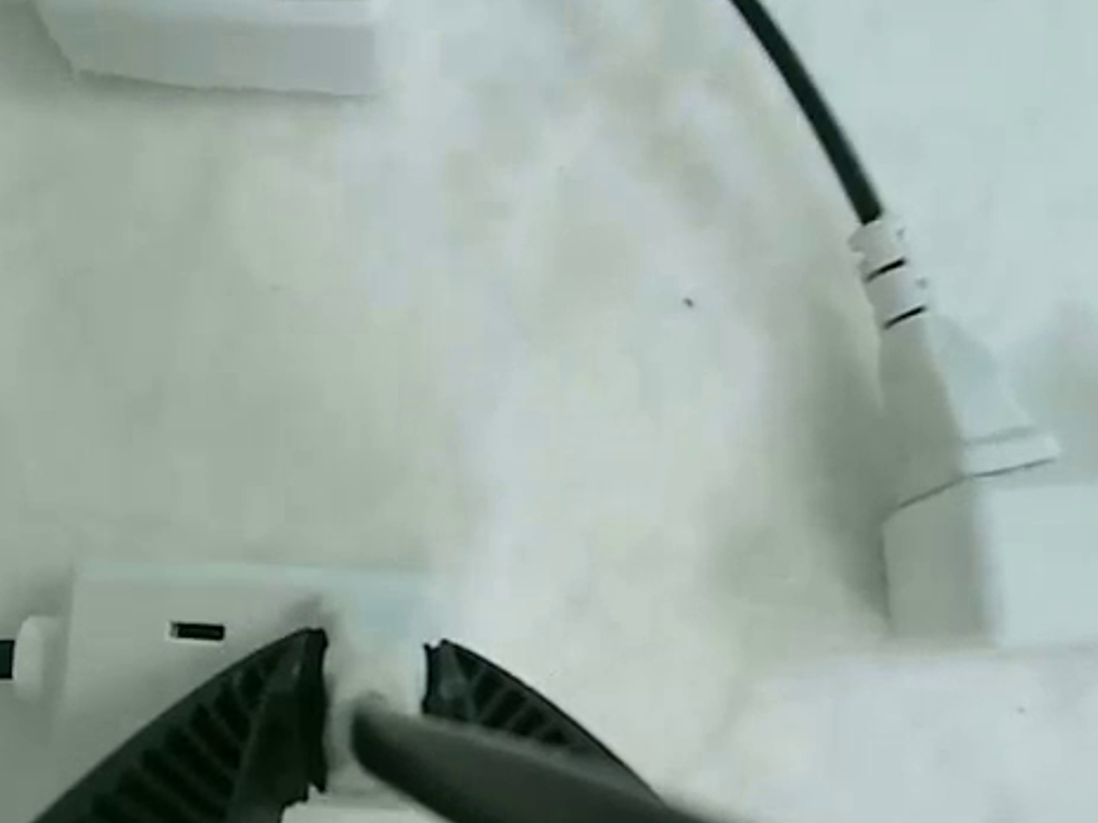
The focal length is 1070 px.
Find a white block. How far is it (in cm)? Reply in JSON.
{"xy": [1039, 568], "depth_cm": 13.3}
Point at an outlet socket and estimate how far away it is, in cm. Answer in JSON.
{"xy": [150, 624], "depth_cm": 13.7}
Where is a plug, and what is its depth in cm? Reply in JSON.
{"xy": [380, 662], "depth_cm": 13.0}
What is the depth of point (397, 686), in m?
0.13
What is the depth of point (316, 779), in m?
0.13
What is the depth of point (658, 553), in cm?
15.7
